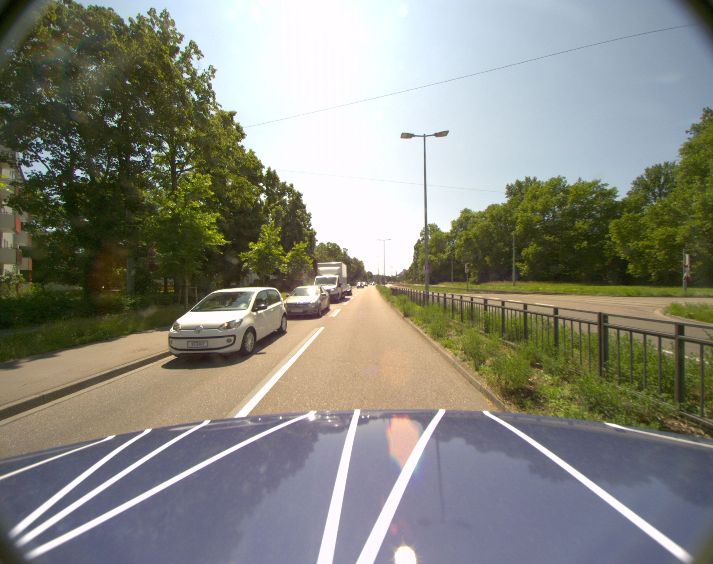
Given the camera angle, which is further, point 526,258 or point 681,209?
point 526,258

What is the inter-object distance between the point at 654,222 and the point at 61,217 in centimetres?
5759

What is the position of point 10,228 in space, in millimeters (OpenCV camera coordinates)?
(-26873, -4298, 19337)

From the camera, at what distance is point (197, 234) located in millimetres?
10256

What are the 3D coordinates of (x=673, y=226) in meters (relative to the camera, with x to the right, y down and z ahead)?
(43.90, -8.09, 34.78)

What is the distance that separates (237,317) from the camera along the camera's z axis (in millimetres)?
5422

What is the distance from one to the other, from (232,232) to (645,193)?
9999 cm

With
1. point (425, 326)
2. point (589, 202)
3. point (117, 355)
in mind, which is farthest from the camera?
point (589, 202)

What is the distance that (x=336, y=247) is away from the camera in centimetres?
7194

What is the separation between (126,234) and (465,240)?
67810 mm

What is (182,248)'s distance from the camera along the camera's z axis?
1012 centimetres

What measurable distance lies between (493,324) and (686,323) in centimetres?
930

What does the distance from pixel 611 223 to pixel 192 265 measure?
64267mm

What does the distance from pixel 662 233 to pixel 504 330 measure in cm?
4509

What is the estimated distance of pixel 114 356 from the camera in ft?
18.5

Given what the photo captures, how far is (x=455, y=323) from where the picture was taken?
7966mm

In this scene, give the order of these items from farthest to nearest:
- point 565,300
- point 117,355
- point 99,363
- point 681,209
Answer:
point 681,209, point 565,300, point 117,355, point 99,363

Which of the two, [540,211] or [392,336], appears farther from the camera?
[540,211]

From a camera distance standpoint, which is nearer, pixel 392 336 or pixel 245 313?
pixel 245 313

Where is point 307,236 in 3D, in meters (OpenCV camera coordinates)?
(-7.59, -7.20, 37.73)

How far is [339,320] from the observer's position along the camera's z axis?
1097 centimetres

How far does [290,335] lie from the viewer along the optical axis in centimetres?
813

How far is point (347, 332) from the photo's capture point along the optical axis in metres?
8.24
